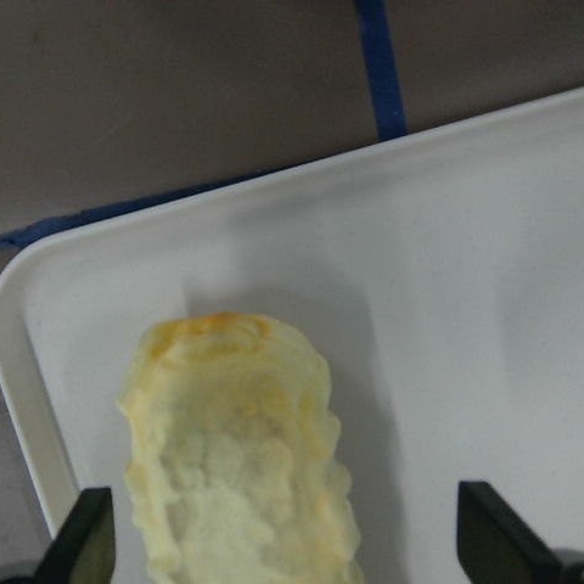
Need to know: does aligning with the bread require a leftward move of the jaws? Answer yes or no.
yes
